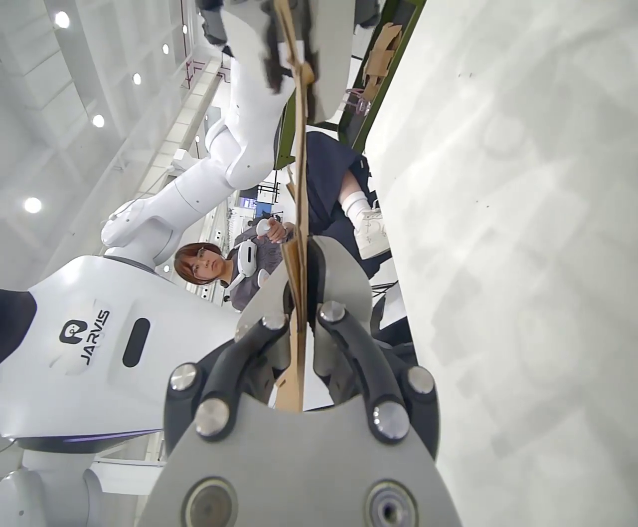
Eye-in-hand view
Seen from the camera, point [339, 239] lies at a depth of 79 cm.
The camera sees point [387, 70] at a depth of 75 cm.
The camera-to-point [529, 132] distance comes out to 20 cm.
